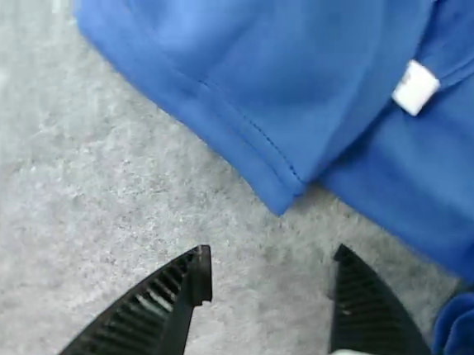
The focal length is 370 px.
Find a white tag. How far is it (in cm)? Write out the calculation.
Pixel: (414, 87)
Opposite edges: (402, 78), (428, 99)
Size in the image = √((428 − 402)² + (99 − 78)²) = 33 px
Physical size ≈ 1.1 cm
Depth = focal length × physical size ÷ size in the image = 370 × 1.1 ÷ 33 = 12.3 cm
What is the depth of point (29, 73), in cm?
15.3
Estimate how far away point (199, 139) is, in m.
0.155
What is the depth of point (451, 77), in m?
0.131
